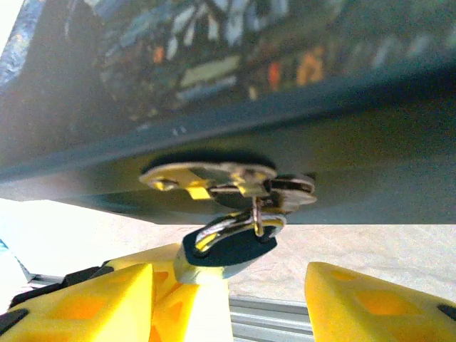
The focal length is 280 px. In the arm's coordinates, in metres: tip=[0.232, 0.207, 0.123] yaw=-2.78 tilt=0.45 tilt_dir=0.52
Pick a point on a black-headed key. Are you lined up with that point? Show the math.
Black-headed key: pixel (228, 246)
Going straight down, the gripper lands at: (303, 144)
Gap right in the image ≈ -0.001 m
Gap up in the image ≈ 0.014 m (measured parallel to the ground, though from here the point appears below the landing spot)
Image right, in the arm's axes = (cos(yaw), sin(yaw)) = (cos(-2.78), sin(-2.78)) = (-0.935, -0.354)
Image up, in the arm's axes = (-sin(yaw), cos(yaw)) = (0.354, -0.935)
Move = gap right × image right + gap up × image up = -0.001 × (-0.935, -0.354) + 0.014 × (0.354, -0.935) = (0.006, -0.013) m
Target = tip + move = (0.232, 0.207) + (0.006, -0.013) = (0.238, 0.194) m
Distance to move = √(0.006² + (-0.013)²) = 0.014 m
Lined up (within 0.02 m)? 0.014 < 0.02, so yes
